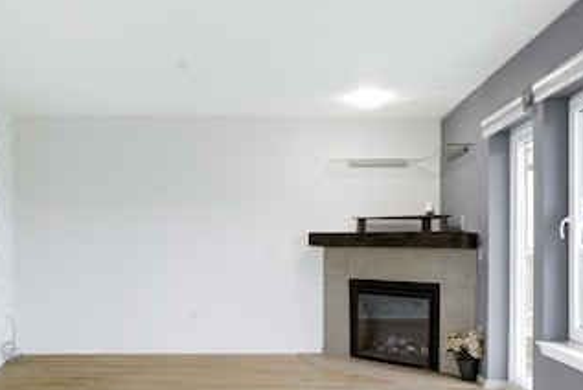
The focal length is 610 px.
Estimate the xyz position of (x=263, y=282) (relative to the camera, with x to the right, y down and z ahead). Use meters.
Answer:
(-0.28, 0.85, 5.88)

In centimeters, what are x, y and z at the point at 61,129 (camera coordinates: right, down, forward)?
(-221, -63, 570)

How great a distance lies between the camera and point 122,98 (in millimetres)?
5100

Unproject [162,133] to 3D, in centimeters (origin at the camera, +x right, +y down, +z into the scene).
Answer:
(-125, -59, 587)

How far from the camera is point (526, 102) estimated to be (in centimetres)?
401

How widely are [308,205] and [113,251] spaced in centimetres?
193

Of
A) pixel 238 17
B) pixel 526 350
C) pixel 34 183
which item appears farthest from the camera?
pixel 34 183

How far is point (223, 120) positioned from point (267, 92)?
1.05m

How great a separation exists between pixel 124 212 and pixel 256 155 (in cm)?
139

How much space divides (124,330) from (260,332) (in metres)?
1.31

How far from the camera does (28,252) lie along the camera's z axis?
5488 mm

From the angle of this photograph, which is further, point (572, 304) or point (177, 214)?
point (177, 214)

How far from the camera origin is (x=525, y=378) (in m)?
4.50

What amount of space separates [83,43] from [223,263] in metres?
2.74

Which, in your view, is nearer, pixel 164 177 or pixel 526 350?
pixel 526 350

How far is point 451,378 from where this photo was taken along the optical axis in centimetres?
504

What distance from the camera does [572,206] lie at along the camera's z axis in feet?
12.3

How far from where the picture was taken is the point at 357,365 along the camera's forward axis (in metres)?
5.43

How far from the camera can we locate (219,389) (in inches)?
172

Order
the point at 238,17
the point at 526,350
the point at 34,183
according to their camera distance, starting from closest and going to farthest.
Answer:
1. the point at 238,17
2. the point at 526,350
3. the point at 34,183

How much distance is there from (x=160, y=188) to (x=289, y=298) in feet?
5.36

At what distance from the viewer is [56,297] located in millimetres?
5491

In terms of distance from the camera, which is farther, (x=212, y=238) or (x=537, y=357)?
(x=212, y=238)
